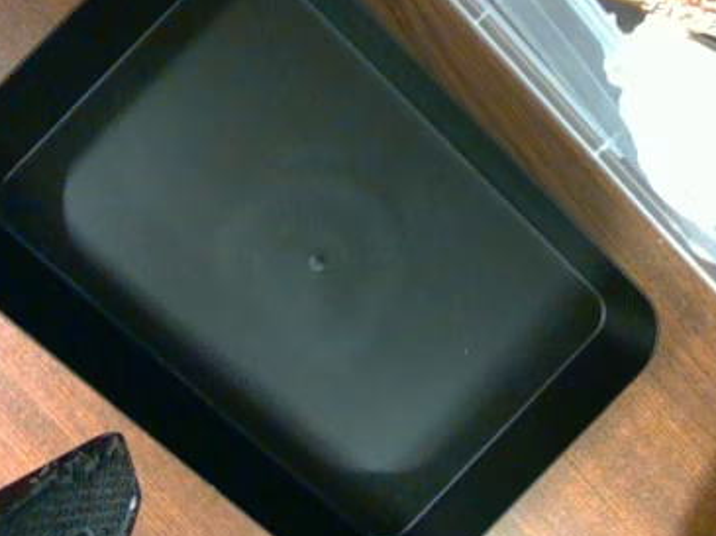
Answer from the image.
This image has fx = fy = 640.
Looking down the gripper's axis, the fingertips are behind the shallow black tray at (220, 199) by 199mm.
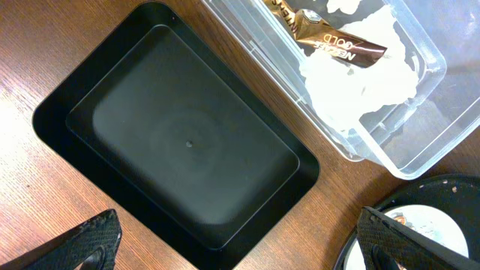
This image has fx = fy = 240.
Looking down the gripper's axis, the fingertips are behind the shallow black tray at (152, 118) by 200mm.
